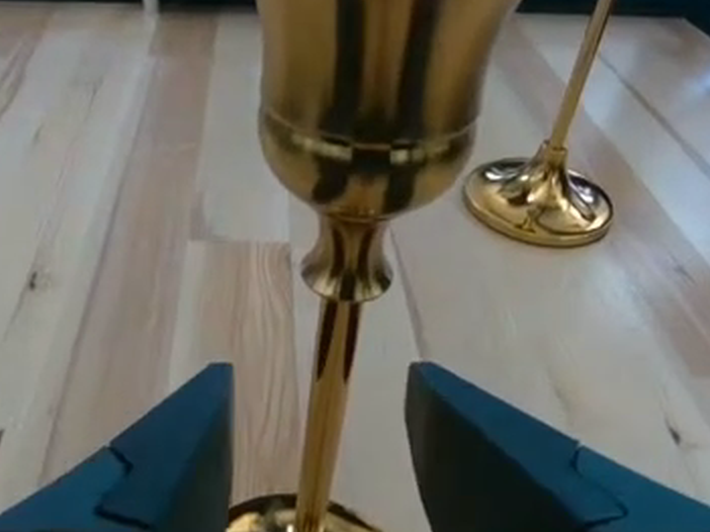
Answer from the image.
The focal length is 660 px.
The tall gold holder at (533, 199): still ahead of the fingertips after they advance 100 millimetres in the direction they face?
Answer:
yes
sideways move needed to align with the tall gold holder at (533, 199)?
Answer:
Close to 113 millimetres right.
